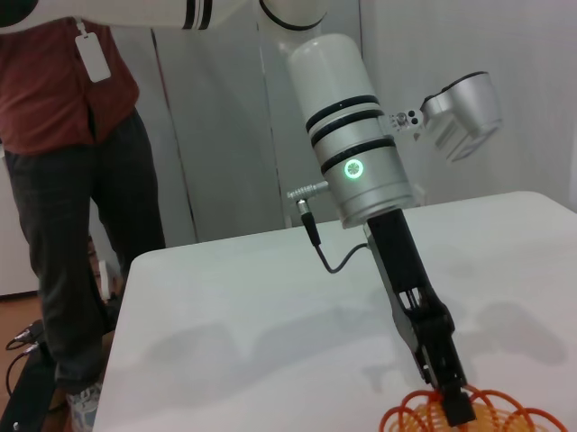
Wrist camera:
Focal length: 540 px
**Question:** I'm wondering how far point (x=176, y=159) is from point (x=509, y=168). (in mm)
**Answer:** 1306 millimetres.

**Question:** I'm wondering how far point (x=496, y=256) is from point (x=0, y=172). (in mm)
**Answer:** 1887 millimetres.

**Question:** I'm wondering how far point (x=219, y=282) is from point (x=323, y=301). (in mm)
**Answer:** 137 millimetres.

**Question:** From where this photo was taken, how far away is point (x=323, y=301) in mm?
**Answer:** 613 millimetres.

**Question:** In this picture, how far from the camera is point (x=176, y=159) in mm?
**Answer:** 2077 millimetres.

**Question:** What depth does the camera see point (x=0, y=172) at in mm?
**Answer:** 2008 millimetres.

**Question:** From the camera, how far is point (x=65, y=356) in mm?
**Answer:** 1418 millimetres.

